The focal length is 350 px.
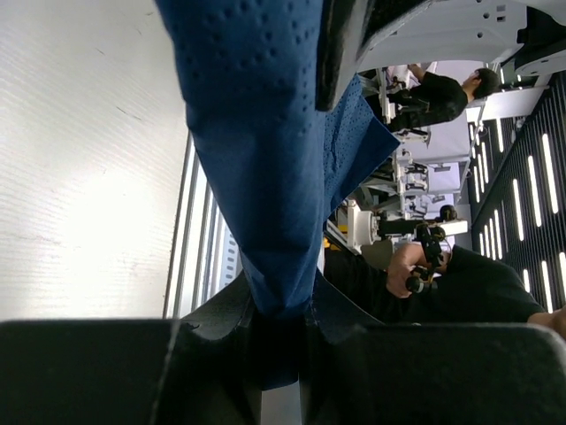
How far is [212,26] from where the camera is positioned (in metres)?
0.046

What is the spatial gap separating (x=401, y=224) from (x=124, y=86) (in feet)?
3.004

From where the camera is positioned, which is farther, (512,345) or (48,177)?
(48,177)

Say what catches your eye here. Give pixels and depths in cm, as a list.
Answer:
- blue paper (265, 159): 5.9 cm

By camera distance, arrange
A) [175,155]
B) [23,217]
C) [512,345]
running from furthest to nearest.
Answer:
[175,155], [23,217], [512,345]

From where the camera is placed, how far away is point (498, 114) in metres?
4.302

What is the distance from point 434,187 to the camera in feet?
15.062

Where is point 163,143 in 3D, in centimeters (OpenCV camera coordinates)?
(-12.0, -7.3, 34.3)

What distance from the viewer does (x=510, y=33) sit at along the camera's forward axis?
13.63 inches

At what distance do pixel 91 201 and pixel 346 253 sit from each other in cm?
86.5

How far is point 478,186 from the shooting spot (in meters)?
4.993

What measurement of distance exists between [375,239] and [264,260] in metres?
1.039

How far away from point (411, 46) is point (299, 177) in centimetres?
38.3

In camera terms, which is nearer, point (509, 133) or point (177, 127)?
point (177, 127)

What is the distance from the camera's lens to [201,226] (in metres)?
0.399

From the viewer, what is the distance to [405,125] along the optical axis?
3.030m

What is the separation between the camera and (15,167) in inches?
8.44

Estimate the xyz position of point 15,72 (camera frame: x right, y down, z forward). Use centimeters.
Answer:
(-16.9, -9.2, 21.6)
